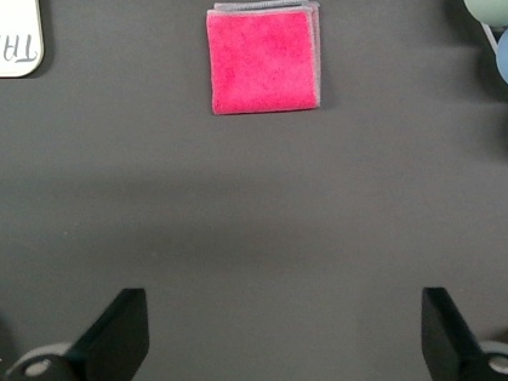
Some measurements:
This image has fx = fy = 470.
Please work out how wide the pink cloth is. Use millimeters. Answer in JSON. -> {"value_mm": 121}
